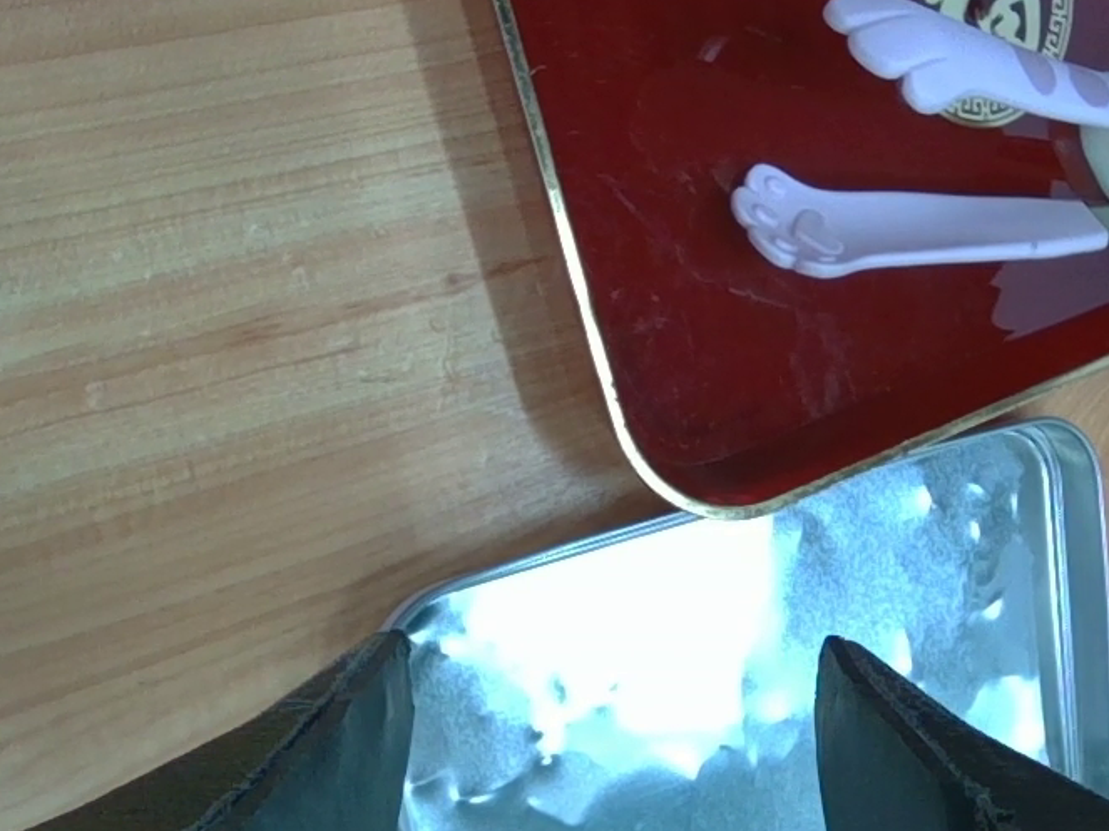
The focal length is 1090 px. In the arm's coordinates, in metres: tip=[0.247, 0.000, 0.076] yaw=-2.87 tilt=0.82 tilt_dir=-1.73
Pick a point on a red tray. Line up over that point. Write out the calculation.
Red tray: at (785, 375)
Where the gripper would land: (478, 588)
Gap right in the picture ≈ 0.070 m
Gap up in the picture ≈ 0.041 m
Picture right, in the arm's axes = (cos(yaw), sin(yaw)) = (cos(-2.87), sin(-2.87)) = (-0.963, -0.268)
Picture up, in the arm's axes = (-sin(yaw), cos(yaw)) = (0.268, -0.963)
Move = gap right × picture right + gap up × picture up = 0.070 × (-0.963, -0.268) + 0.041 × (0.268, -0.963) = (-0.056, -0.058) m
Goal = tip + move = (0.247, 0.000) + (-0.056, -0.058) = (0.191, -0.058) m
Distance to move = √((-0.056)² + (-0.058)²) = 0.081 m
Lined up before moving (within 0.02 m)? 0.081 ≥ 0.02, so no
